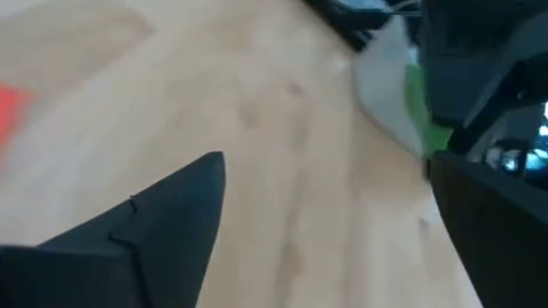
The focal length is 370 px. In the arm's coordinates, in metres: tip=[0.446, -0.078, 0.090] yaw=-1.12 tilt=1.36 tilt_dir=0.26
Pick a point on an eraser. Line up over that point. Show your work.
Eraser: at (417, 110)
Spot straight below the gripper: (163, 292)
Gap right in the picture ≈ 0.033 m
Gap up in the picture ≈ 0.040 m
Picture right, in the arm's axes = (cos(yaw), sin(yaw)) = (cos(-1.12), sin(-1.12)) = (0.436, -0.900)
Picture up, in the arm's axes = (-sin(yaw), cos(yaw)) = (0.900, 0.436)
Move = gap right · picture right + gap up · picture up = 0.033 · (0.436, -0.900) + 0.040 · (0.900, 0.436) = (0.050, -0.012) m
Target = tip + move = (0.446, -0.078) + (0.050, -0.012) = (0.496, -0.090) m
Length of the move = √(0.050² + (-0.012)²) = 0.051 m
Lined up already (within 0.02 m)? 0.051 ≥ 0.02, so no
